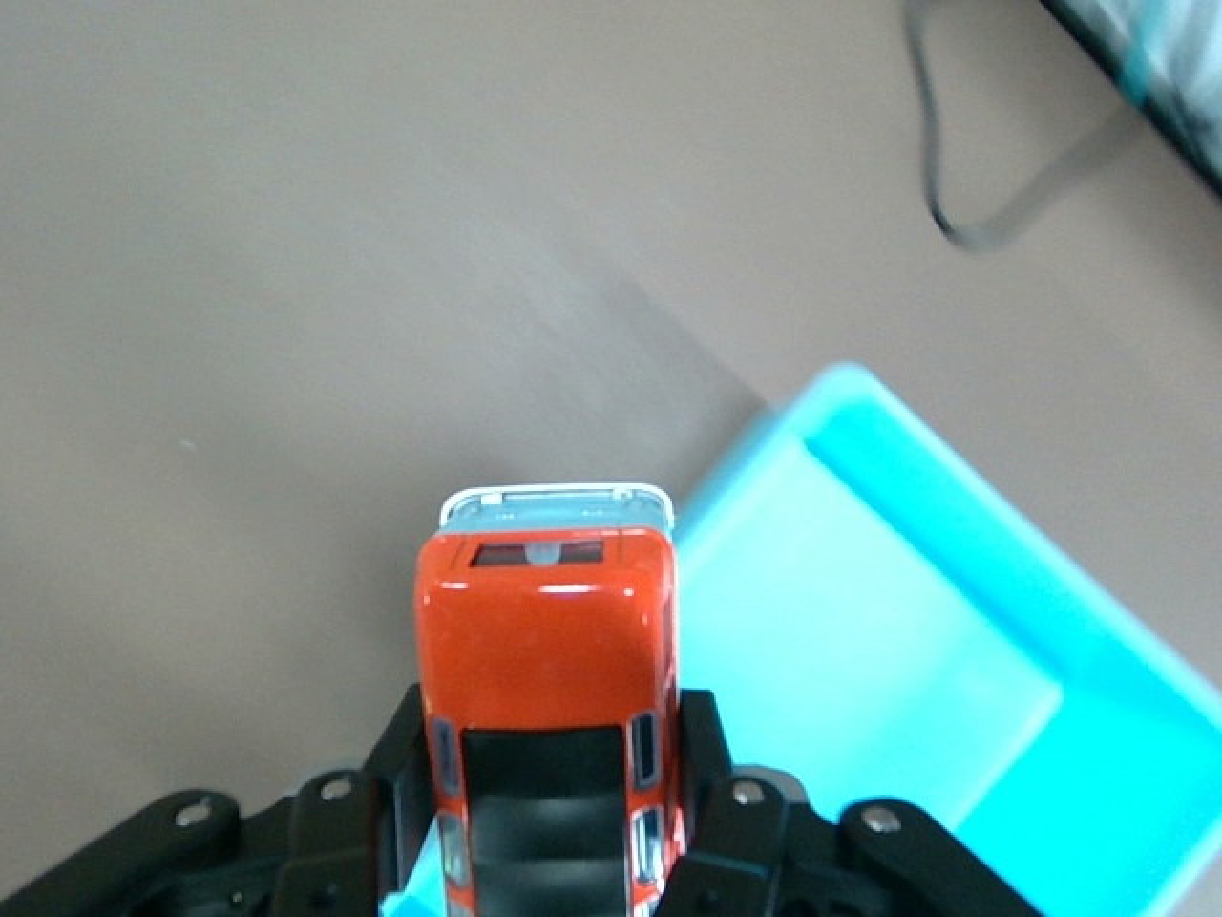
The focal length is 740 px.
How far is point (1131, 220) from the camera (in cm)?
39.2
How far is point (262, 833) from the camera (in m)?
0.112
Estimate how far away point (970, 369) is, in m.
0.385
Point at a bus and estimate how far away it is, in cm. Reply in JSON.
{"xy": [550, 640], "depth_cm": 12.5}
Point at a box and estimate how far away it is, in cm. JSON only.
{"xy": [917, 652], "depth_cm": 38.3}
